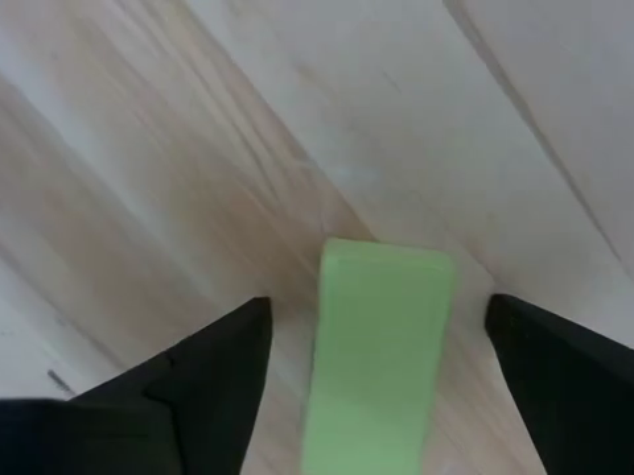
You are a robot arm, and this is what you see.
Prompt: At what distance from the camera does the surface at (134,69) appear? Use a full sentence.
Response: Relative to the camera, the surface at (134,69) sits at a depth of 9.8 cm.

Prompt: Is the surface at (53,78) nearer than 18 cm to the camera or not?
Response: yes

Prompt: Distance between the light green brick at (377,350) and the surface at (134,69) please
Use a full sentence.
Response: The direct distance between the light green brick at (377,350) and the surface at (134,69) works out to 8.6 cm.

